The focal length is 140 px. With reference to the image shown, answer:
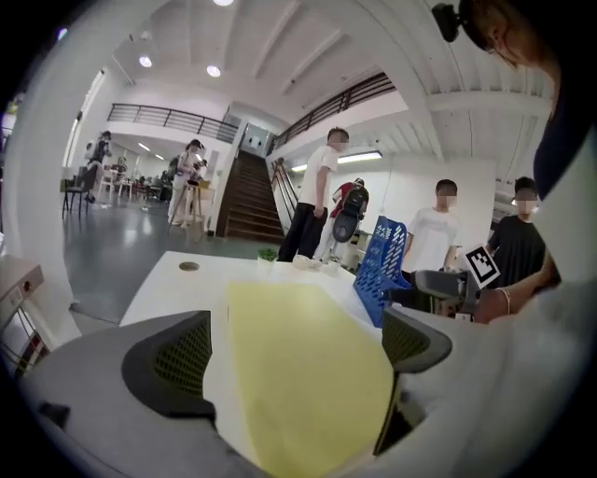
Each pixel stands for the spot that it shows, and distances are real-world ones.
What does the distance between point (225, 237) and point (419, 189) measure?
353.7cm

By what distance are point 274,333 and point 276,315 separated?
43 mm

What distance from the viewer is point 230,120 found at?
4.830 metres

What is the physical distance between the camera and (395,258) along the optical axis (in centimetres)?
45.0

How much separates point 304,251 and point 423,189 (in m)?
2.468

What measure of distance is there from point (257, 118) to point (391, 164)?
6405 millimetres

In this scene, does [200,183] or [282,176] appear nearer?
[200,183]

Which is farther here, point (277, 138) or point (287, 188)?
point (277, 138)

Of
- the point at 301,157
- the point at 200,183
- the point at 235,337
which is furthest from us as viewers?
the point at 301,157

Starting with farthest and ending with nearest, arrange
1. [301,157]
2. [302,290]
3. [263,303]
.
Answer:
1. [301,157]
2. [302,290]
3. [263,303]

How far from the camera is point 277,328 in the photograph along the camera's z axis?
0.664 ft

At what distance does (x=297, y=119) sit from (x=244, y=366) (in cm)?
827.3

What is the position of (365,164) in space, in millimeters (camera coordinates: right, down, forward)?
(1606, -1880, 3057)

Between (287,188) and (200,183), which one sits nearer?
(200,183)

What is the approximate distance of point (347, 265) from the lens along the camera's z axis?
8.486ft

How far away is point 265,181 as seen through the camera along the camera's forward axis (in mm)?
4234

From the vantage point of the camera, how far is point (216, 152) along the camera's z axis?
460.9 centimetres

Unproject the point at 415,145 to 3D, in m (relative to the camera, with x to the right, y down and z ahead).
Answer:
(2.125, -1.763, 1.858)

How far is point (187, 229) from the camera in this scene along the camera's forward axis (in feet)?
6.474

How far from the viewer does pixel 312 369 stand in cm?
14.4

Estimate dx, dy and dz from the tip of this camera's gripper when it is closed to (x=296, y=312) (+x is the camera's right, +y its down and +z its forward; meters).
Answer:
(-0.016, 0.085, 0.144)

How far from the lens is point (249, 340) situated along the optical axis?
165 millimetres

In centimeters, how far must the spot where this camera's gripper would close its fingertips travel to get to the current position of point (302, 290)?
23.7

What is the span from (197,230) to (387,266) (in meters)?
2.530

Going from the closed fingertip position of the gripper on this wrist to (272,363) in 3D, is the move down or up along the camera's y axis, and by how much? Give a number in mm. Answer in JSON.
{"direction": "down", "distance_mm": 100}

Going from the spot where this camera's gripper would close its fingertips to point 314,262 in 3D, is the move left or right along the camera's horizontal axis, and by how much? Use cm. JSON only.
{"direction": "right", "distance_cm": 5.8}

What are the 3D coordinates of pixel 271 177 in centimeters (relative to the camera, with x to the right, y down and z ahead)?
(-95.9, -213.4, 449.3)
